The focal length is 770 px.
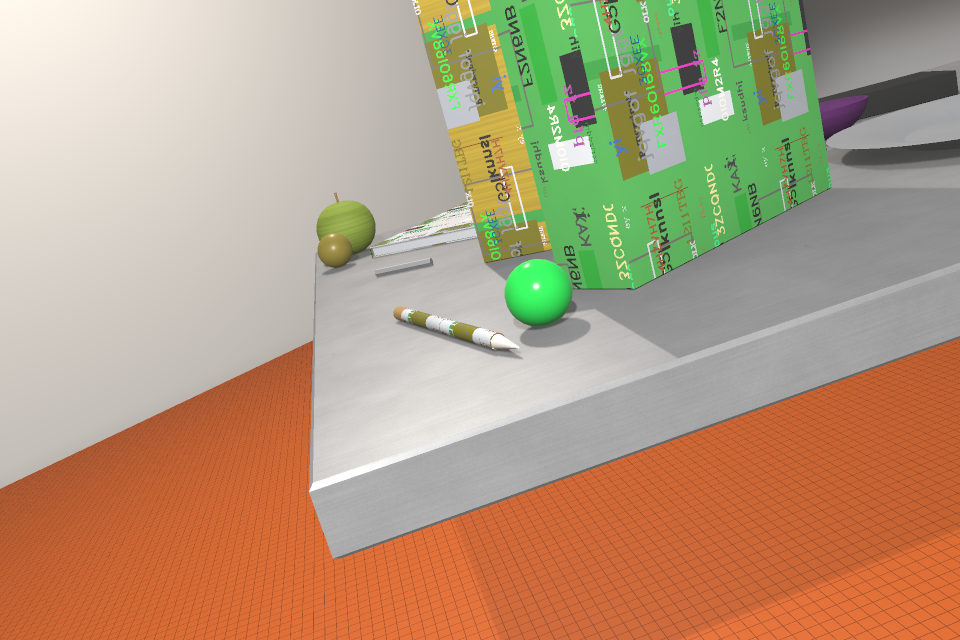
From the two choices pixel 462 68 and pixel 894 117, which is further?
pixel 894 117

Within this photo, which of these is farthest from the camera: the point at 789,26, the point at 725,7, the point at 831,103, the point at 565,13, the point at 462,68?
the point at 831,103

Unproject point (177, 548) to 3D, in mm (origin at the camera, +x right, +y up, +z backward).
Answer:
(-763, -576, -1953)

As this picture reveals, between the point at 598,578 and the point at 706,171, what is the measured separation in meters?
1.090

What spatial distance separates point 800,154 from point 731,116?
7.1 centimetres

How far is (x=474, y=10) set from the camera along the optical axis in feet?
1.680

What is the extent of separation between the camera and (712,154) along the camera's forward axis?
419 mm

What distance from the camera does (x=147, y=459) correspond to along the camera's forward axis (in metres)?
2.727

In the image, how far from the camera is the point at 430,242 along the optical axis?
0.735 m

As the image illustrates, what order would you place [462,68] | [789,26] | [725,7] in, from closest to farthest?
[725,7]
[789,26]
[462,68]

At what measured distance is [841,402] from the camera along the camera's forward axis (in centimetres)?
174.2

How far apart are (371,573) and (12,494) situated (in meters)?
1.868

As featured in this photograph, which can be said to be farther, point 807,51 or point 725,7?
point 807,51

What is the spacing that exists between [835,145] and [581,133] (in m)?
0.281

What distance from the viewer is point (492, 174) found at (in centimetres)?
54.5

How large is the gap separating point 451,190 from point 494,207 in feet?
13.426

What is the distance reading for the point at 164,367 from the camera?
3.325 meters

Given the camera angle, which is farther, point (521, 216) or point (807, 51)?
point (521, 216)

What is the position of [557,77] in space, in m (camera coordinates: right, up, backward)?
(0.037, 0.117, -0.374)

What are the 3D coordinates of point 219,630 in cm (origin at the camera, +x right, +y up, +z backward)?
(-51.6, -61.5, -153.4)

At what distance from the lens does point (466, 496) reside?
27.2cm

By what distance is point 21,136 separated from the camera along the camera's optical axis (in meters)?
2.950

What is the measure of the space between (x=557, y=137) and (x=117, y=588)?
184.6 cm
